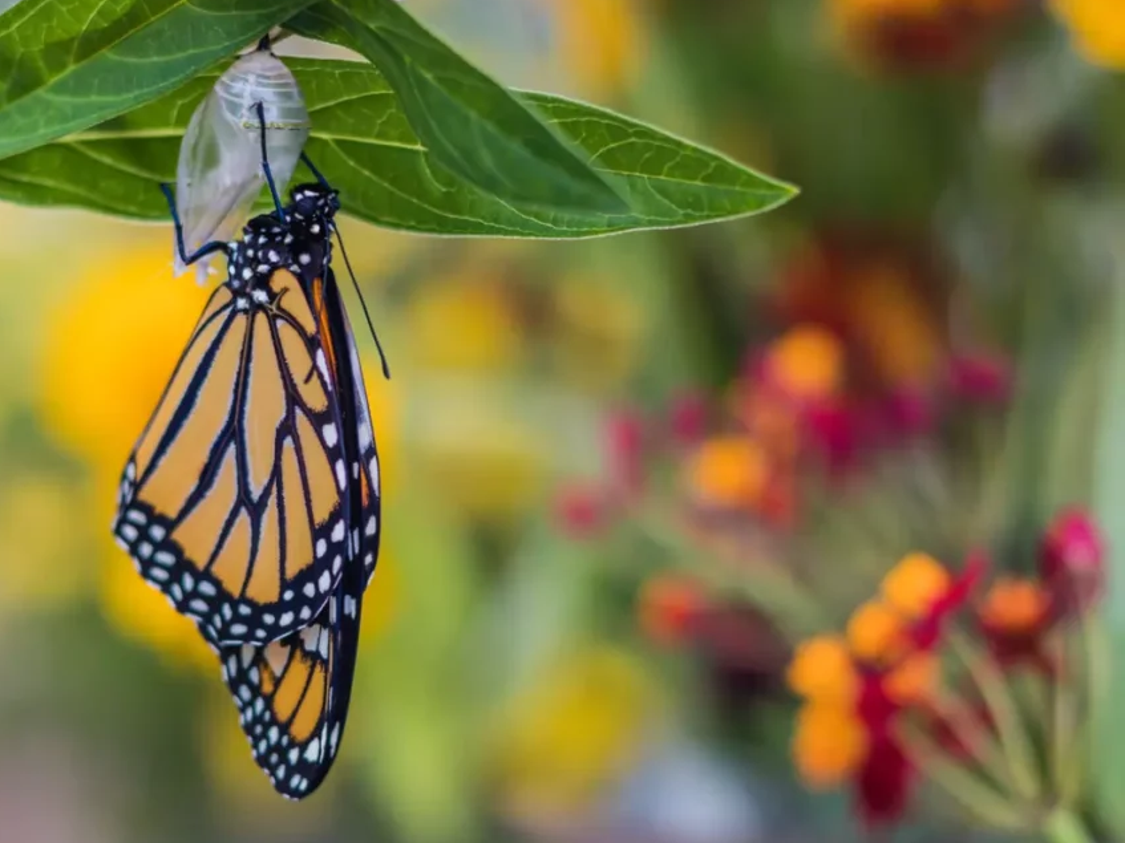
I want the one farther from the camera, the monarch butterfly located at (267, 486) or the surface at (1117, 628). Probably the surface at (1117, 628).
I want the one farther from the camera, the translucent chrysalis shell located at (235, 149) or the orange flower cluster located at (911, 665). Probably the orange flower cluster.
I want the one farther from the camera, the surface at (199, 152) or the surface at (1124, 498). Probably the surface at (1124, 498).
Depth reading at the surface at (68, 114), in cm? Estimated at 14.0 centimetres.
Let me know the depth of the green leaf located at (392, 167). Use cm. 14.9 centimetres from the camera.
